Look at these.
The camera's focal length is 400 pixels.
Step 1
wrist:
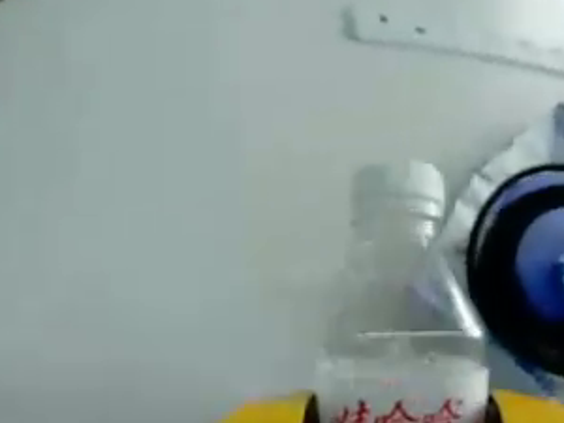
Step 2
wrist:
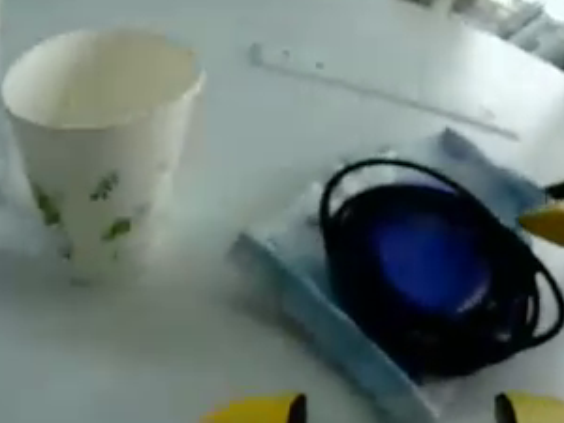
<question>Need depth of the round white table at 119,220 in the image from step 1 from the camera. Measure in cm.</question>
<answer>20.8 cm</answer>
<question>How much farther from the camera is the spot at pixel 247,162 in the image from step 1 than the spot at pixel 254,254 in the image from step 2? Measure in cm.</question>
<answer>8.1 cm</answer>
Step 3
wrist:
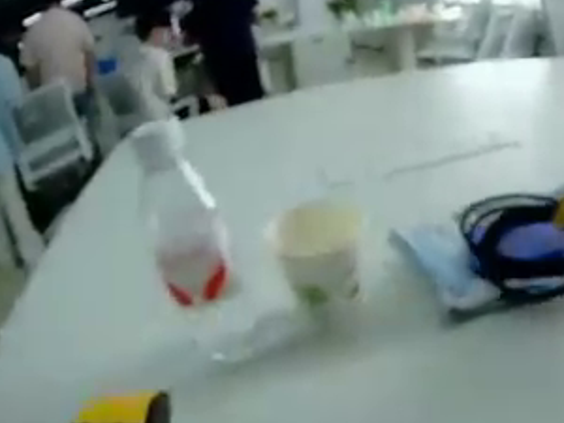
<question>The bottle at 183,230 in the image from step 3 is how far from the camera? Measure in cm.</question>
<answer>22.8 cm</answer>
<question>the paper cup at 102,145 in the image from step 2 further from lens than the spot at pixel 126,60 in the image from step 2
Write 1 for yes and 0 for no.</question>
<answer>0</answer>
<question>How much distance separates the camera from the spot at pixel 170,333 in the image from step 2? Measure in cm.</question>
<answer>14.2 cm</answer>
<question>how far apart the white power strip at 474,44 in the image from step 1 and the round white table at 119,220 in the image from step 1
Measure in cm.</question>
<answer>31.2 cm</answer>
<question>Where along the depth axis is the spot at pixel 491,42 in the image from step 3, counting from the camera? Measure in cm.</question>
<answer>186.3 cm</answer>
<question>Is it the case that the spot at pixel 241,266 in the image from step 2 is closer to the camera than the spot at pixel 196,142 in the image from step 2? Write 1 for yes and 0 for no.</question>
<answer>1</answer>
